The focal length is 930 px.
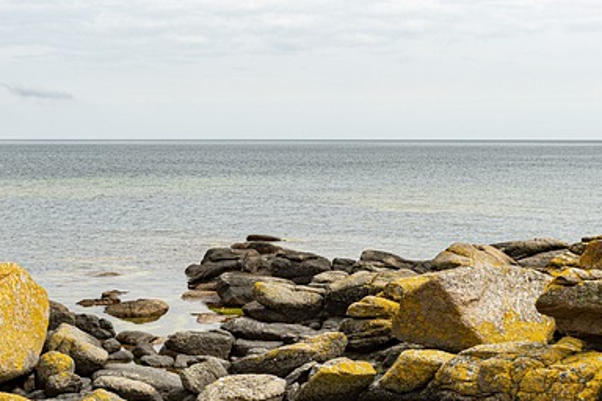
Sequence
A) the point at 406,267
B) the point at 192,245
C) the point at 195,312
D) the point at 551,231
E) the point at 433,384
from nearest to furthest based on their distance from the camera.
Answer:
the point at 433,384
the point at 195,312
the point at 406,267
the point at 192,245
the point at 551,231

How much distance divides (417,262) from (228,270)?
22.0ft

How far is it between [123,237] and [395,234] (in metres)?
14.7

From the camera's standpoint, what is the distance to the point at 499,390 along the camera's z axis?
14.4m

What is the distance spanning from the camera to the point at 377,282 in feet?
74.6

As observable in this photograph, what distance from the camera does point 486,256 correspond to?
29.0 meters

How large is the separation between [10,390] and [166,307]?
10092 mm

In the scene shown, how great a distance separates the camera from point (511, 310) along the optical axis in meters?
17.2

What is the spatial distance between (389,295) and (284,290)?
4.38m

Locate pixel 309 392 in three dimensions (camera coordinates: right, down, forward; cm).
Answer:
(14, 323, 1556)

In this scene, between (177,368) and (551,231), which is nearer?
(177,368)

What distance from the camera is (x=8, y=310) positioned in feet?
53.9

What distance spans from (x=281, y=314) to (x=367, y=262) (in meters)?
9.26

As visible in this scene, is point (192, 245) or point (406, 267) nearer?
point (406, 267)

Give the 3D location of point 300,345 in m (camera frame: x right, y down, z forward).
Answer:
(-0.02, 2.81, 17.94)

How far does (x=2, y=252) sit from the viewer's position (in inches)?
1613

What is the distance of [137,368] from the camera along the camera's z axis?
17.8 m

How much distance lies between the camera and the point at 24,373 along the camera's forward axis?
16543 mm

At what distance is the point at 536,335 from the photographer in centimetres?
1699

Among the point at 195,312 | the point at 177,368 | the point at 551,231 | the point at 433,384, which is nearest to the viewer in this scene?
the point at 433,384

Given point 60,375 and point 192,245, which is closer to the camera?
point 60,375

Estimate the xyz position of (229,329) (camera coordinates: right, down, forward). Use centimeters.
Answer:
(-170, 307, 2196)

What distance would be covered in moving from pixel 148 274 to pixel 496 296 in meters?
19.8
